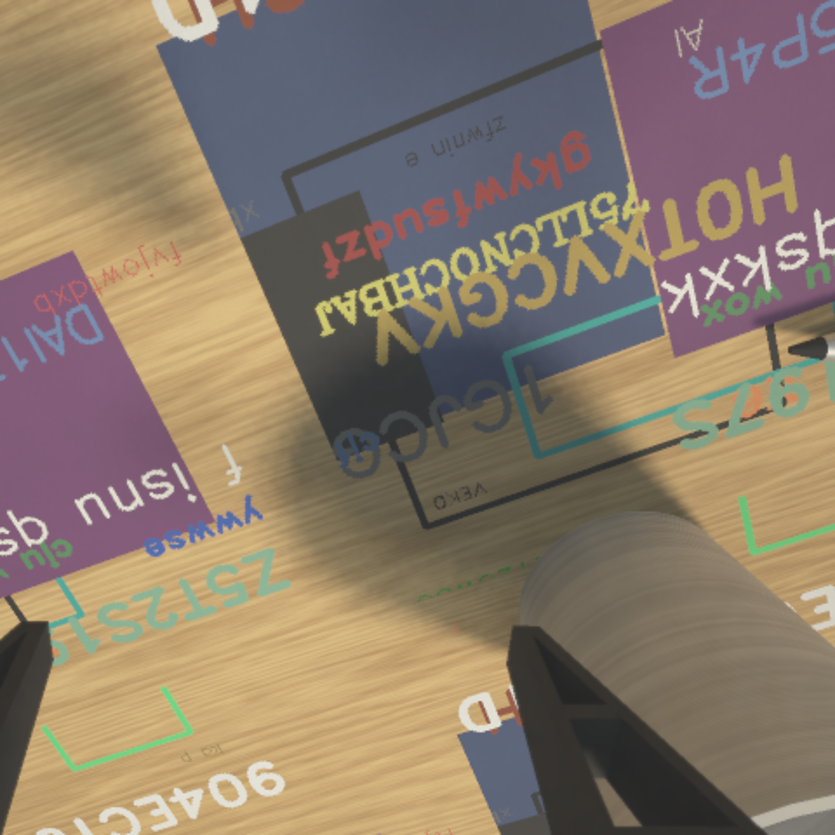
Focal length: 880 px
Along the gripper's pointing direction, how far is the fingertip plane from the cup seen at (x=705, y=667)? Round it.

1 in.

Measure the sideways offset of the cup seen at (x=705, y=667) from the jaws.
a: left: 3 in b: right: 3 in

b

Left/right offset of the point at (x=519, y=341) with respect to the end effector?
a: right: 2 in b: left: 2 in

a

Give the end-effector-frame move to the point at (x=373, y=56), all three parts.
a: right: 1 in, up: 3 in, forward: 4 in b: right: 1 in, down: 3 in, forward: 4 in

a

